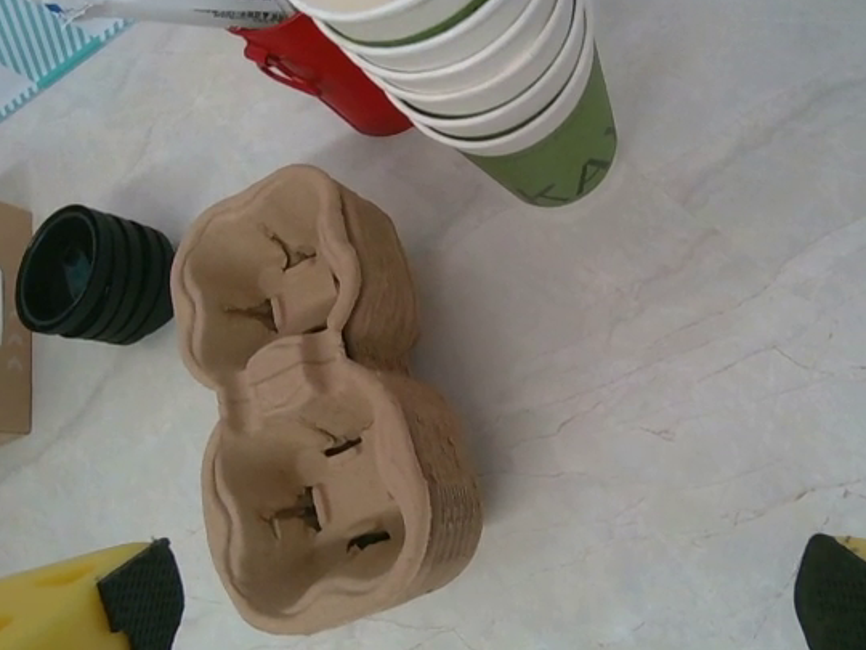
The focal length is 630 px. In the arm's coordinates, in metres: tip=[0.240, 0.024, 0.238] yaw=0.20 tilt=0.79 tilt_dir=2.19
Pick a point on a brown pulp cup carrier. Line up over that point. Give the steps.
Brown pulp cup carrier: pixel (343, 501)
Where the gripper would land: (670, 516)
Error right in the image ≈ -0.143 m
Error up in the image ≈ 0.010 m
Image right, in the arm's axes = (cos(yaw), sin(yaw)) = (cos(0.20), sin(0.20)) = (0.980, 0.199)
Image up, in the arm's axes = (-sin(yaw), cos(yaw)) = (-0.199, 0.980)
Move = error right × image right + error up × image up = -0.143 × (0.980, 0.199) + 0.010 × (-0.199, 0.980) = (-0.142, -0.019) m
Target = tip + move = (0.240, 0.024) + (-0.142, -0.019) = (0.098, 0.005) m
Distance to move = √((-0.142)² + (-0.019)²) = 0.143 m
Lined up before the move (within 0.02 m)? 0.143 ≥ 0.02, so no
